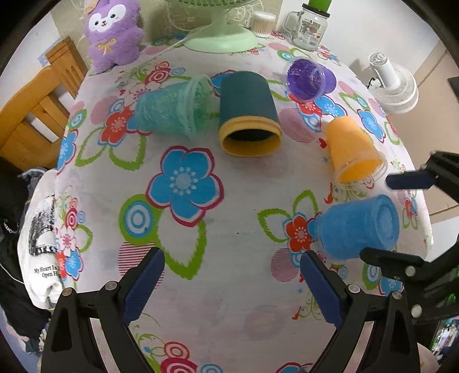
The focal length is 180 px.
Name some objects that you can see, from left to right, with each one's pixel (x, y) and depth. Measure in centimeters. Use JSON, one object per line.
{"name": "purple plastic cup", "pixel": [307, 79], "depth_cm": 21.6}
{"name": "blue plastic cup", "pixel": [346, 229], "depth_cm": 13.8}
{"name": "orange plastic cup", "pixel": [355, 158], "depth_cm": 14.9}

